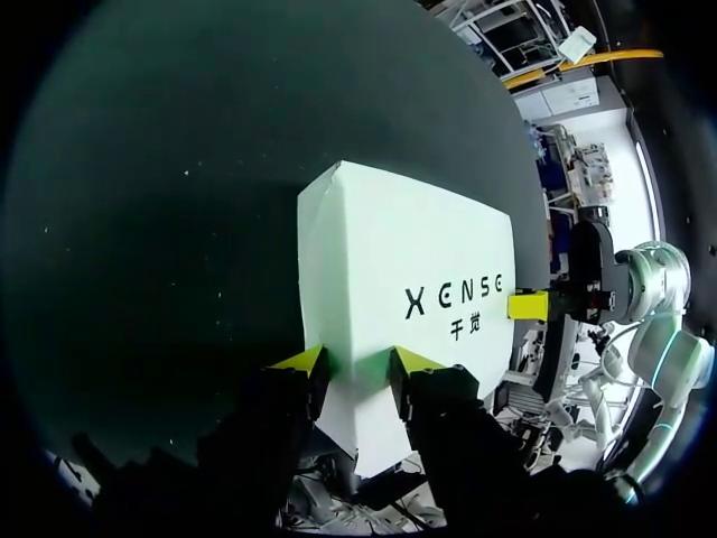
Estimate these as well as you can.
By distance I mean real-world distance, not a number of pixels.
Straight-line distance, point column 520, row 96 to point column 434, row 187: 4197 millimeters.
Straight-line distance, point column 553, row 169 to point column 452, row 300: 4641 millimeters.
Straight-line distance, point column 374, row 211 to point column 491, row 172: 255 millimeters.
Point column 491, row 172 sits 270 millimeters from the camera.
The depth of point column 374, row 211 is 108 millimeters.
Of point column 520, row 96 and point column 452, row 300, the lower depth value goes to point column 452, row 300.
